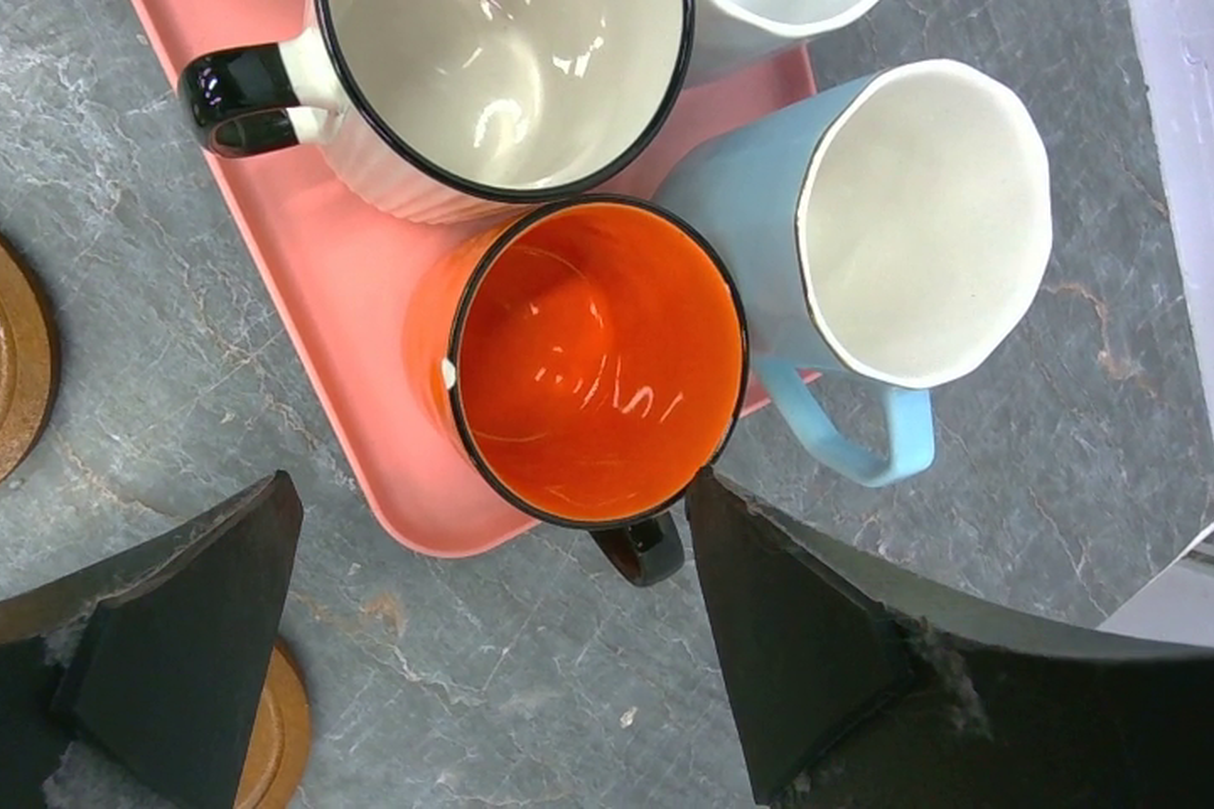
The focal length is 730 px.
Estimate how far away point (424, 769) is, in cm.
29.6
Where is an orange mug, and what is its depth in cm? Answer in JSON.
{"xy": [575, 332], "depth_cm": 27.7}
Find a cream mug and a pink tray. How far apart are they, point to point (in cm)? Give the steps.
Cream mug: pixel (471, 105), depth ≈ 25.6 cm
Pink tray: pixel (343, 257), depth ≈ 25.0 cm
Offset across the image ≈ 7.0 cm
Depth offset = 25.6 - 25.0 = 0.6 cm
Distance = √(offset across the image² + depth offset²) = √(7.0² + 0.6²) = 7.0 cm
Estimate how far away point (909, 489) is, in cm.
35.1
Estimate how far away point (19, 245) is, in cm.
22.3
